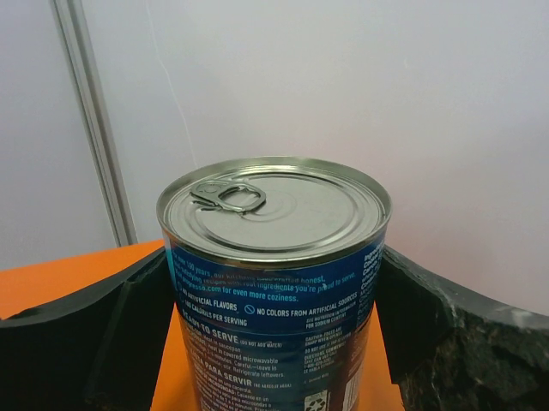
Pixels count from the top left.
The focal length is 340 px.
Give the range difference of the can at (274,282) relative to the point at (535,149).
approx. -156 mm
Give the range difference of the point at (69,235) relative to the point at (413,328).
approx. 464 mm
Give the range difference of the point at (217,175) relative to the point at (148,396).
approx. 31 mm
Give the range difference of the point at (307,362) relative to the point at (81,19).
approx. -381 mm
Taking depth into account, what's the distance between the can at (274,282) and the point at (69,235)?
approx. 596 mm
